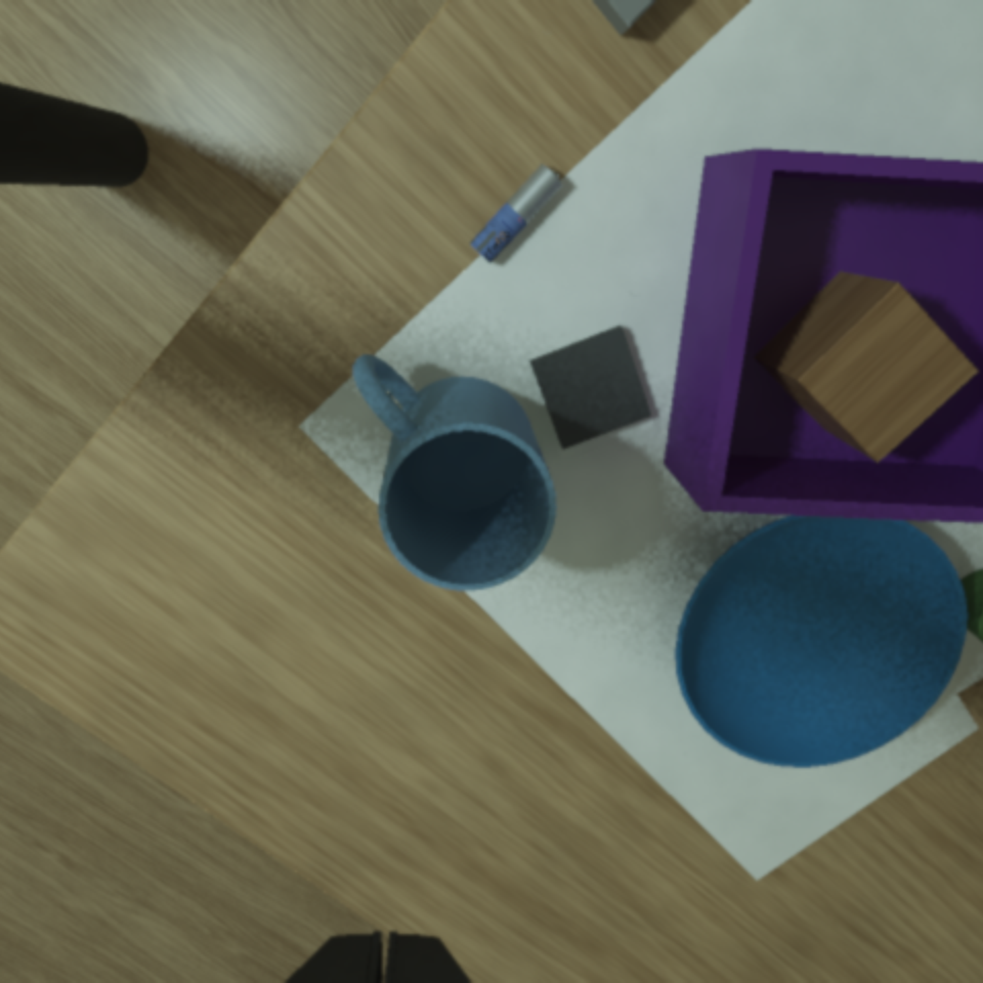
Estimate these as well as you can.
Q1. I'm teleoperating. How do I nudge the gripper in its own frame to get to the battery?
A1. Right 32 millimetres, then up 89 millimetres, then forward 344 millimetres

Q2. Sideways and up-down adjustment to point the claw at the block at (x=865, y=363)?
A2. Right 185 millimetres, then up 26 millimetres

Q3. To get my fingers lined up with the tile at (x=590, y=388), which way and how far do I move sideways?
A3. Right 71 millimetres

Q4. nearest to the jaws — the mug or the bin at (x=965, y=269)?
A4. The mug

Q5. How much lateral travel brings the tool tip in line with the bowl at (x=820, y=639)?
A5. Right 211 millimetres

